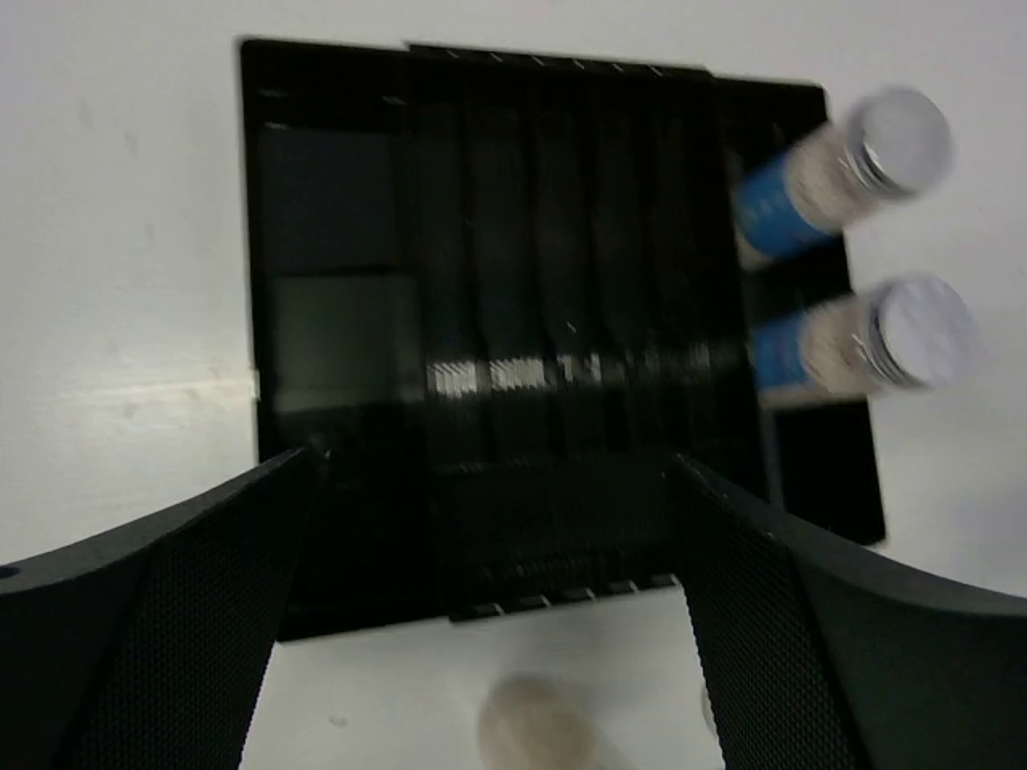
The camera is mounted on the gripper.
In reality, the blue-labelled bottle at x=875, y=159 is 55 millimetres wide.
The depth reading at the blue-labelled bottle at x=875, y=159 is 313 millimetres.
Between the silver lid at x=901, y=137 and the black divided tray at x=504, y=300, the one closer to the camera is the silver lid.
